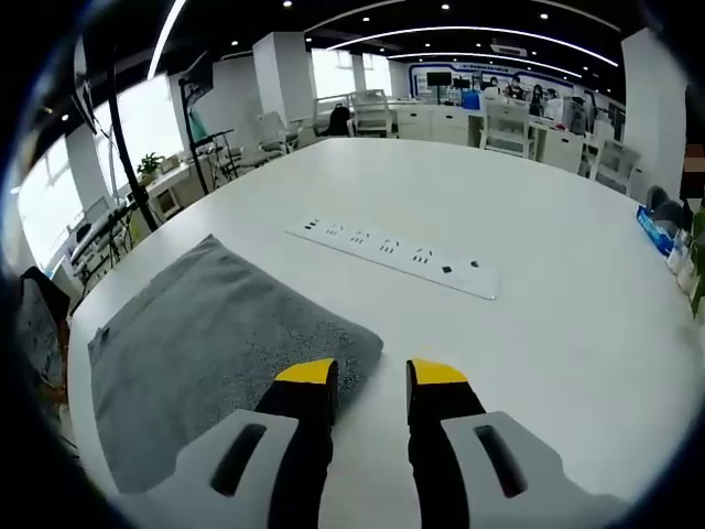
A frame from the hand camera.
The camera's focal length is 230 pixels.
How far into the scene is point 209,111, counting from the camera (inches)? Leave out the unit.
115.2
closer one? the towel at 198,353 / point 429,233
towel at 198,353
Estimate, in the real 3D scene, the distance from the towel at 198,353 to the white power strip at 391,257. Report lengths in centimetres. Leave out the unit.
23.6
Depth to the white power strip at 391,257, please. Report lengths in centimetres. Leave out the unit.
26.2
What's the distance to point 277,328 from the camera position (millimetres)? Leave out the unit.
199
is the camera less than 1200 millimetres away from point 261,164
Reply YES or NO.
NO.
